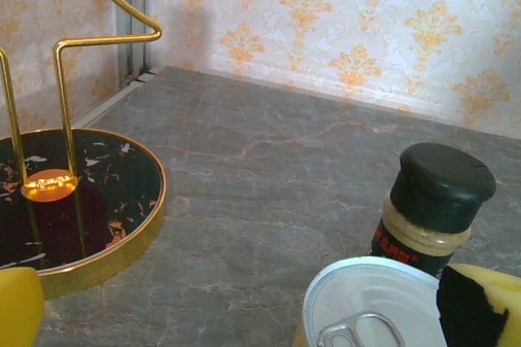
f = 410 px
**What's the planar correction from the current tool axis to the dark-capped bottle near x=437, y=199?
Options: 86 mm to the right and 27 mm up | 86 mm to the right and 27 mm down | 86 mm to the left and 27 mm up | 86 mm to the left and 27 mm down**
86 mm to the right and 27 mm down

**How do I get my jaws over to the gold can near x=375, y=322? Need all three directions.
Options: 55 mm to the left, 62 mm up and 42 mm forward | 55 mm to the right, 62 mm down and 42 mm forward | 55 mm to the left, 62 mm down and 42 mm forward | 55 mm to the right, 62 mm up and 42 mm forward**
55 mm to the right, 62 mm down and 42 mm forward

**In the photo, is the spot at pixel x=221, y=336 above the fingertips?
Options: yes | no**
no

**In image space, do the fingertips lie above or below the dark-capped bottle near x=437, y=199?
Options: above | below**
below

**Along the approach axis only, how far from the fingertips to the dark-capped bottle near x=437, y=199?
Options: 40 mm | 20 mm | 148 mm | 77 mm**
77 mm

